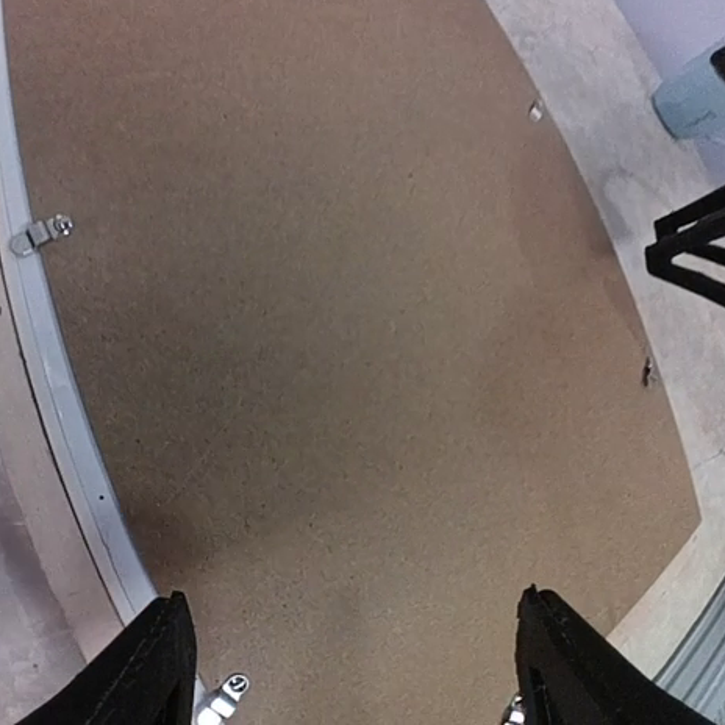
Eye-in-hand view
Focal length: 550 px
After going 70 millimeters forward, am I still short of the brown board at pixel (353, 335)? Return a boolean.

True

